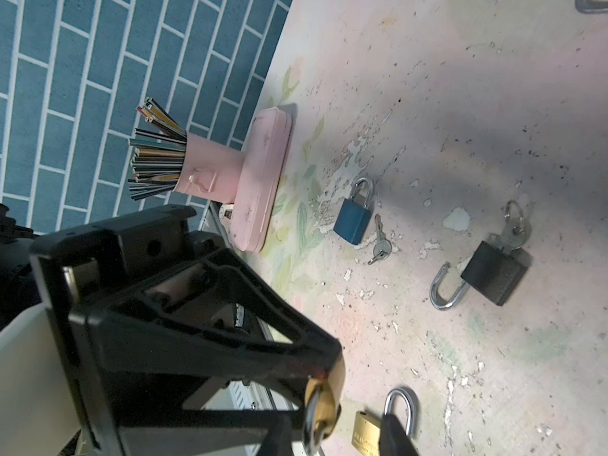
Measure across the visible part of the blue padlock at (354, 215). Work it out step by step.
True span ≈ 6.3 cm
Endpoints: (345, 240), (368, 178)
Span in pixels = sqrt((368 - 345)^2 + (240 - 178)^2) = 66 px
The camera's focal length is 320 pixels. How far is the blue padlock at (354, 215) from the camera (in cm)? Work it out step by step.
Depth = focal length * true span / span in pixels = 320 * 6.3 / 66 = 30.5 cm
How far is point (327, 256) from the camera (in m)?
0.367
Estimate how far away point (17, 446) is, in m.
0.103
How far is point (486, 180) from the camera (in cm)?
23.5
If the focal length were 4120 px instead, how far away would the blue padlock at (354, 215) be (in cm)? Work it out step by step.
Depth = focal length * true span / span in pixels = 4120 * 6.3 / 66 = 393.3 cm
